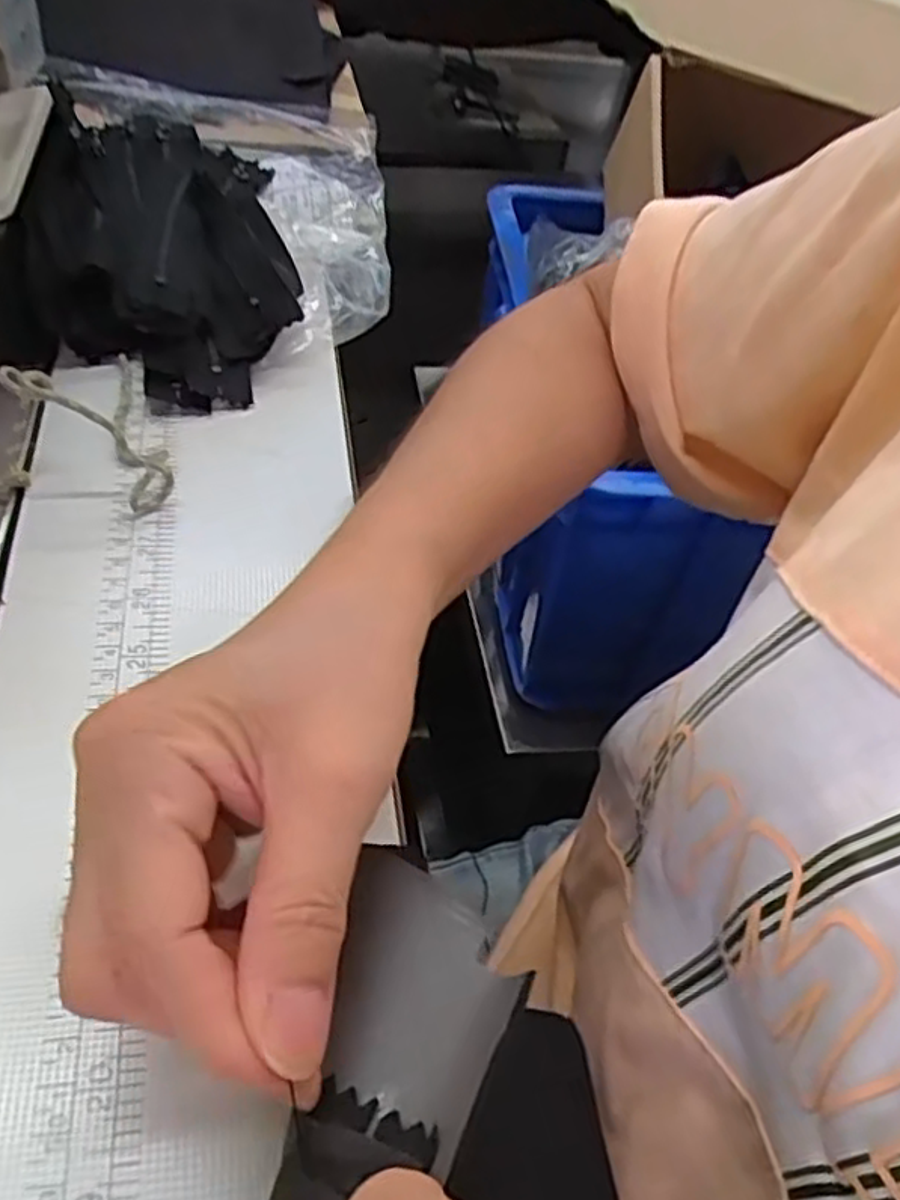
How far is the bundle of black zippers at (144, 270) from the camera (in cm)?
41.4
